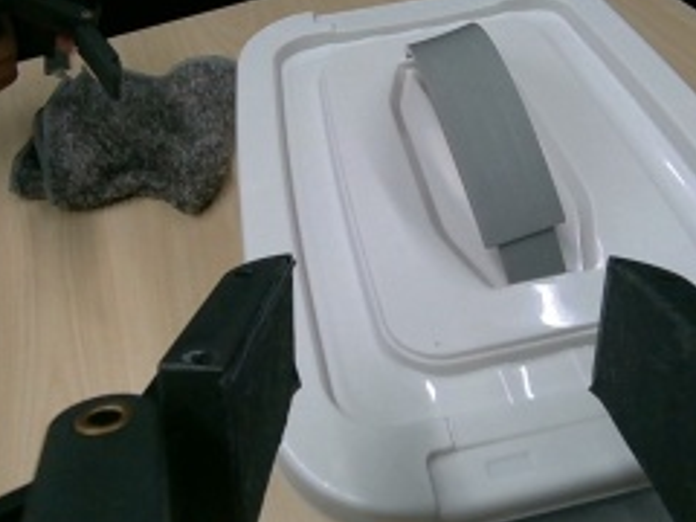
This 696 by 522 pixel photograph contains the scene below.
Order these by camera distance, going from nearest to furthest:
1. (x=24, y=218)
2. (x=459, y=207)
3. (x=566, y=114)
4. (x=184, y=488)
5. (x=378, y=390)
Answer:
(x=184, y=488) → (x=378, y=390) → (x=459, y=207) → (x=566, y=114) → (x=24, y=218)

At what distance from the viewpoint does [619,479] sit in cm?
14.5

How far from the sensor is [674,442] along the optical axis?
0.253 feet

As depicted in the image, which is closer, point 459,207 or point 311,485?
point 311,485

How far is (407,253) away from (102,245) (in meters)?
0.277

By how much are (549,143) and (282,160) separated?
95 millimetres

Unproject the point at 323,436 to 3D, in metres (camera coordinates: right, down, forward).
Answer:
(-0.006, 0.043, 0.154)

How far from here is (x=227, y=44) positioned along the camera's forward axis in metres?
0.553

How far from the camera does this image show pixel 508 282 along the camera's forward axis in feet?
0.595

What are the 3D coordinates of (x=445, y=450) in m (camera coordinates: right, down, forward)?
(0.023, 0.045, 0.150)

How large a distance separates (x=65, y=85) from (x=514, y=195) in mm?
387

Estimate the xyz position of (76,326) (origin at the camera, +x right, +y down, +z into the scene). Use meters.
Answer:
(-0.153, 0.037, 0.366)

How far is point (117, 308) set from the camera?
37.1 cm

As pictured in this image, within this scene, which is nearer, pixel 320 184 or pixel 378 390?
pixel 378 390

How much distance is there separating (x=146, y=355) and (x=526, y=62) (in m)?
0.243

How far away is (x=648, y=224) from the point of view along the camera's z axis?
0.192 m

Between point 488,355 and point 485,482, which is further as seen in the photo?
point 488,355

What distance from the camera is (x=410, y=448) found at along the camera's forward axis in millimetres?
150

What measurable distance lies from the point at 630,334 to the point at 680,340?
0.013 meters

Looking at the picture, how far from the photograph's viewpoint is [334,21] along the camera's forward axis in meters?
0.293

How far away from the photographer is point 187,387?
0.069m

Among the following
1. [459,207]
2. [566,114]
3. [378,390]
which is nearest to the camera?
[378,390]
